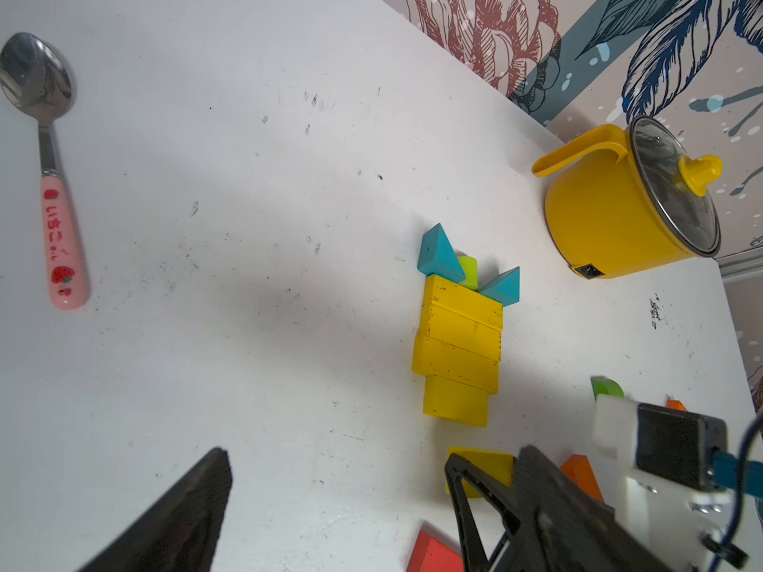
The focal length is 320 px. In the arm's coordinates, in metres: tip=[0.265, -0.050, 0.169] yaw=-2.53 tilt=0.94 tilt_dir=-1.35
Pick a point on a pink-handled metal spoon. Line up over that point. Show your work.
Pink-handled metal spoon: pixel (49, 173)
Going straight down, the gripper lands at: (268, 435)
Offset right in the picture: about -0.154 m
Offset up in the picture: about 0.147 m
Picture right, in the arm's axes = (cos(yaw), sin(yaw)) = (cos(-2.53), sin(-2.53)) = (-0.819, -0.574)
Picture up, in the arm's axes = (-sin(yaw), cos(yaw)) = (0.574, -0.819)
Move = offset right * picture right + offset up * picture up = -0.154 * (-0.819, -0.574) + 0.147 * (0.574, -0.819) = (0.211, -0.032) m
Goal = tip + move = (0.265, -0.050) + (0.211, -0.032) = (0.476, -0.082) m
Length of the move = sqrt(0.211^2 + (-0.032)^2) = 0.213 m
Lined up before moving (within 0.02 m)? 0.213 >= 0.02, so no
